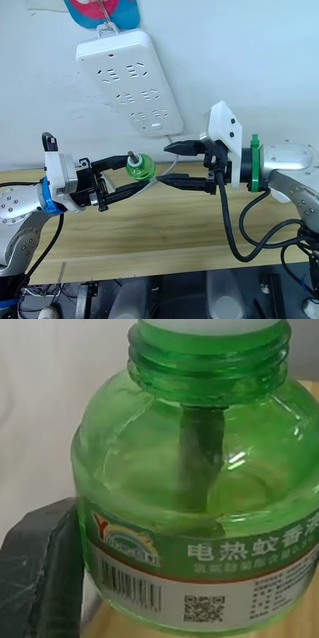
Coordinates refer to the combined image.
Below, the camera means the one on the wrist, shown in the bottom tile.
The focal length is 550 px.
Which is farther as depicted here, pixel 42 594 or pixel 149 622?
pixel 149 622

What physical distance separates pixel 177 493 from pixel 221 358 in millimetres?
20

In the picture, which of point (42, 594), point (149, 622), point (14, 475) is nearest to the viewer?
point (42, 594)

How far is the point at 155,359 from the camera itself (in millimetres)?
77

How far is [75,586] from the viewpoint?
0.086 m

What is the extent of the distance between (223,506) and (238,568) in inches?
0.44

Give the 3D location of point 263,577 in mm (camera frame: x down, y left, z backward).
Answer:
(15, -16, -86)

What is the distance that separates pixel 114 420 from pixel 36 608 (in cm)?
3.1

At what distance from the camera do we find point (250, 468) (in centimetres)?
7.8

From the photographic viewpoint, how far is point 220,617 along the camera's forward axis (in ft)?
0.308

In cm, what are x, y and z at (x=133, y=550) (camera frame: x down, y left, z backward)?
(1.1, 0.4, -8.2)

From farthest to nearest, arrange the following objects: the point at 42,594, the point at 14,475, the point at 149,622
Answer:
the point at 14,475 > the point at 149,622 > the point at 42,594

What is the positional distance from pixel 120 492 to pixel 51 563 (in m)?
0.015

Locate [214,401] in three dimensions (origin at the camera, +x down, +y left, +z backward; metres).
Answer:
(-0.011, -0.008, -0.077)

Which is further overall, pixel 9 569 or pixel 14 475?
pixel 14 475

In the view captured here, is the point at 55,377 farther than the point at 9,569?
Yes

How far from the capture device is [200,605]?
9.0 cm

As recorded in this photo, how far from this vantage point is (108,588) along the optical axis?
0.090 metres

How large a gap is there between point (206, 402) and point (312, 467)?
1.9 centimetres

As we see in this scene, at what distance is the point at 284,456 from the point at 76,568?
0.037 m

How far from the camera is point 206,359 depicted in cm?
7.4

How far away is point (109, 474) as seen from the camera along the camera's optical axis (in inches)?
3.20

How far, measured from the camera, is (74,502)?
93 millimetres
